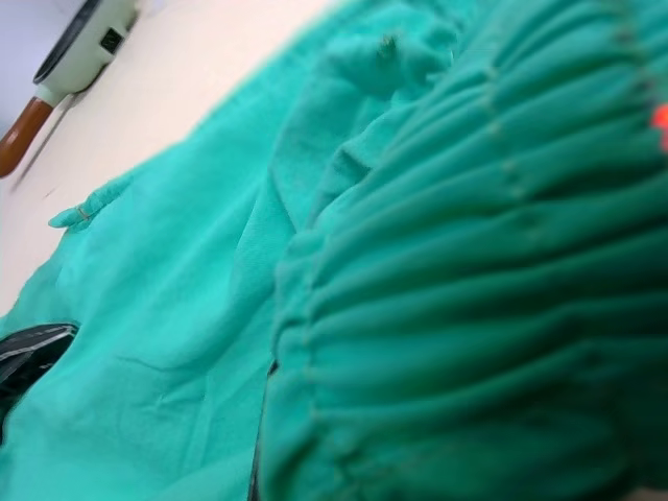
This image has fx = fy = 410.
Judging by depth only, is the spot at pixel (144,377) nearer to the viewer than the spot at pixel (408,420)? Answer in JSON. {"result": false}
How far does the spot at pixel (380,460) lie from the point of view of this shot (mm)? Answer in JSON. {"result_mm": 68}
What's the camera depth reading for the spot at pixel (525,422) (mm)? Answer in JSON. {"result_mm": 63}
From this vantage point, how far off is the spot at pixel (126,370) (mm)? Answer in JSON. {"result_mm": 142}
